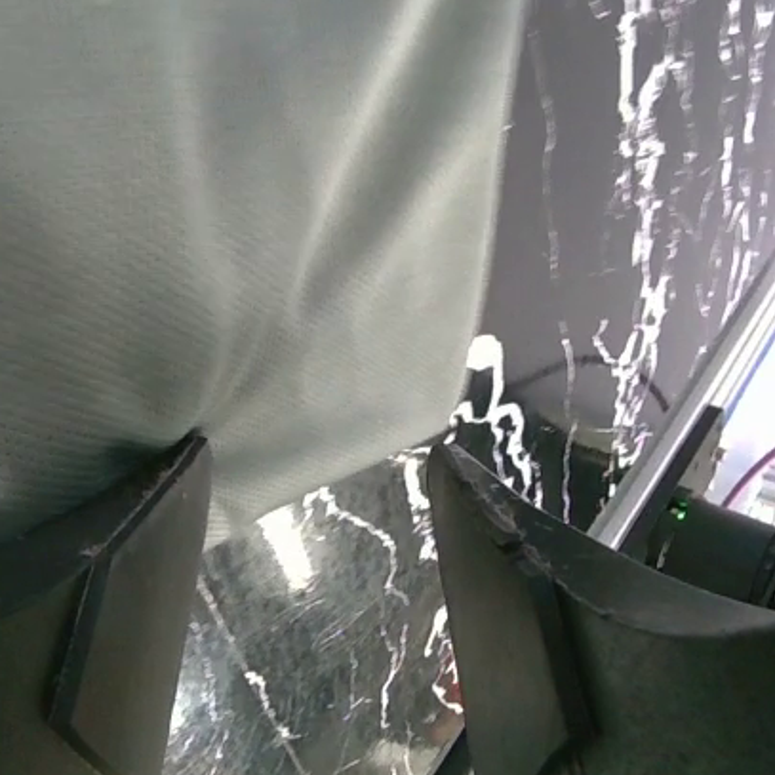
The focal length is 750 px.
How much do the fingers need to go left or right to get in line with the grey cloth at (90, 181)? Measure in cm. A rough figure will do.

left: 3

